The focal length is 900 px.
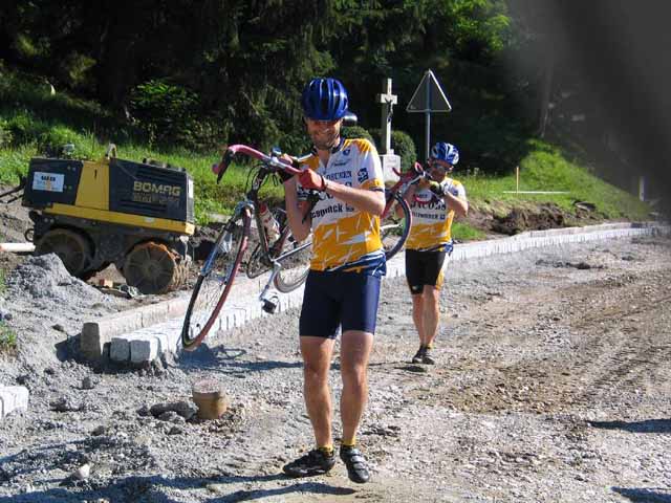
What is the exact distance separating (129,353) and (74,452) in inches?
79.2

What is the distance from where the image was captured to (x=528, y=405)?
621 centimetres

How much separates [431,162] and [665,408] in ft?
9.47

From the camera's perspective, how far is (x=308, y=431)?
5410 millimetres

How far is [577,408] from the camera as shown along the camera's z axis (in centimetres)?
616

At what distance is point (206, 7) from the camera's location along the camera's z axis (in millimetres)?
17609

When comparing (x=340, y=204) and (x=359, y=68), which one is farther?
(x=359, y=68)

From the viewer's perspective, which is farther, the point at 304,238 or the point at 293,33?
the point at 293,33

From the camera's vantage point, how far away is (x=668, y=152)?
37812mm

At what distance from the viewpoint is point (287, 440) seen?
5199 mm

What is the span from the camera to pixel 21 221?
38.1 feet

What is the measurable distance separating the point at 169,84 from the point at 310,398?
1784 centimetres

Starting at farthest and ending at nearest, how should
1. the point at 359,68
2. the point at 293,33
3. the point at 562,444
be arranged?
1. the point at 359,68
2. the point at 293,33
3. the point at 562,444

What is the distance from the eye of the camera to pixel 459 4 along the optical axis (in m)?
38.2

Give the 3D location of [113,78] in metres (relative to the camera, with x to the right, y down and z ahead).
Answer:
(-4.88, -3.82, 19.77)

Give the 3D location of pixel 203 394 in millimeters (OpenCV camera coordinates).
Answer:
(-780, 849, 5328)

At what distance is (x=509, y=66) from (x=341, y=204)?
3433 centimetres

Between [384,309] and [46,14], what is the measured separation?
43.7 feet

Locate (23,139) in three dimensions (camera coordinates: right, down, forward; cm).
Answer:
(-547, -196, 1575)

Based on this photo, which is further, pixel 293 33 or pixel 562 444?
pixel 293 33

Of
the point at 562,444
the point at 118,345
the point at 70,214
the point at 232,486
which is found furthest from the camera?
the point at 70,214

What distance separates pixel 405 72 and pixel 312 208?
29.3 meters

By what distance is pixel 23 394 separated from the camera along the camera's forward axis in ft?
17.9
